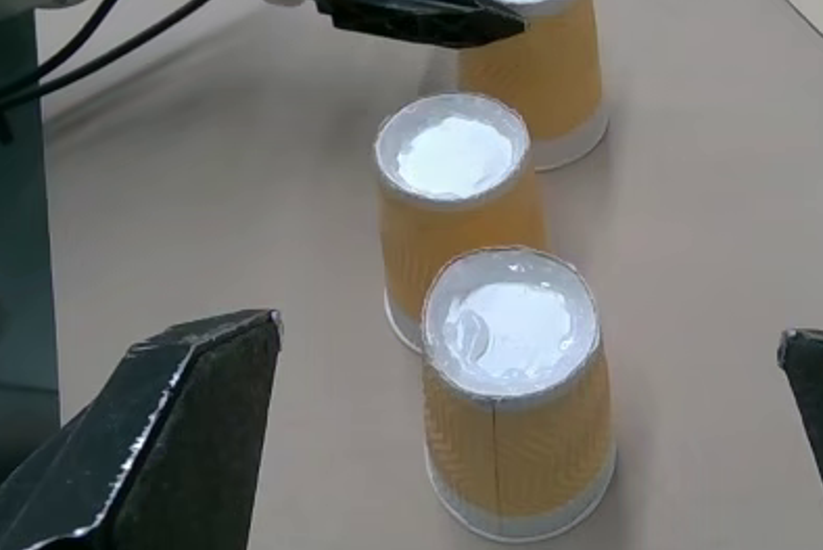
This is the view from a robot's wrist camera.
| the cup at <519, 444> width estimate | 5.5 centimeters |
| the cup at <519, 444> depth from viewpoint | 23.8 centimeters |
